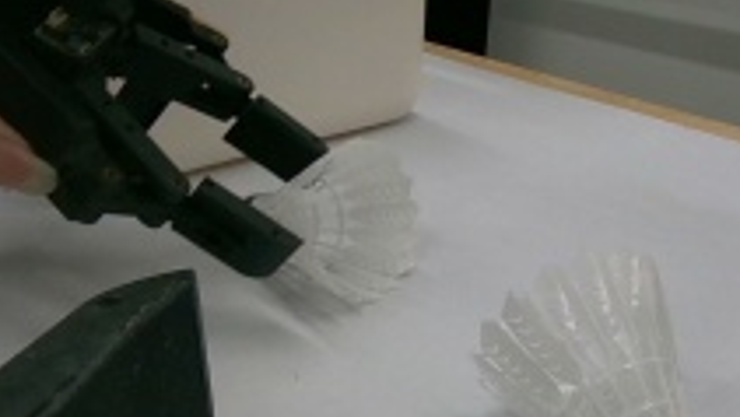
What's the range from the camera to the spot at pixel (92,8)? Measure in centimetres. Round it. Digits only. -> 27
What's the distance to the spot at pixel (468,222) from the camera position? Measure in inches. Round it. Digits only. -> 14
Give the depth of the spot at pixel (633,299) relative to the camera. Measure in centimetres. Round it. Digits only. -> 20
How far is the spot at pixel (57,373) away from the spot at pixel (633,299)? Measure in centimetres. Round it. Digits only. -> 17
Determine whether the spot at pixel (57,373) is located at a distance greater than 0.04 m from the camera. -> Yes.
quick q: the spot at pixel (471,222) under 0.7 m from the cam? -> Yes.
